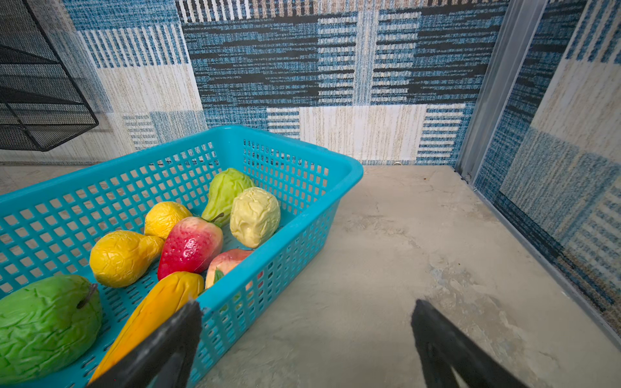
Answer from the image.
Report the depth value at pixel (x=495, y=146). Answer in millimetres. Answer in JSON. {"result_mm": 407}
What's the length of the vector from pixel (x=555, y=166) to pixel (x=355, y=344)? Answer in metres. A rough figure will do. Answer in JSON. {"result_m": 0.35}
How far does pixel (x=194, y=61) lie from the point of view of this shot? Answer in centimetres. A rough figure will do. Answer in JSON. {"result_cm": 43}
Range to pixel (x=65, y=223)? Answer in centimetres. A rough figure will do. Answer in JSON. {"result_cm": 24}
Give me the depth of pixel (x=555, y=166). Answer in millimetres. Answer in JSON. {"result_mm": 298}
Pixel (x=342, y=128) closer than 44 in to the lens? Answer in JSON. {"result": true}
